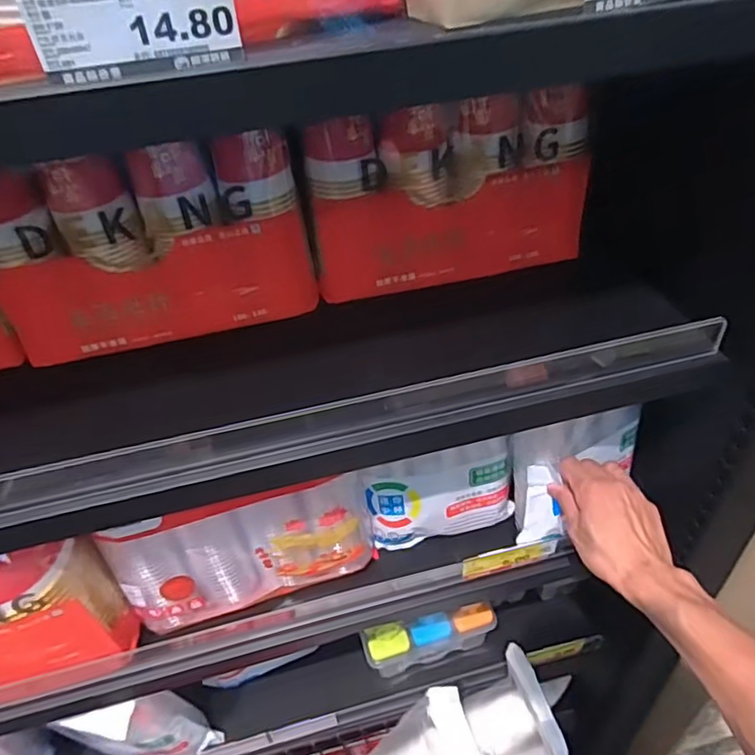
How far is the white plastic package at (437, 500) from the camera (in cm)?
66.9
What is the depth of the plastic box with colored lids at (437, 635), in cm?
86.5
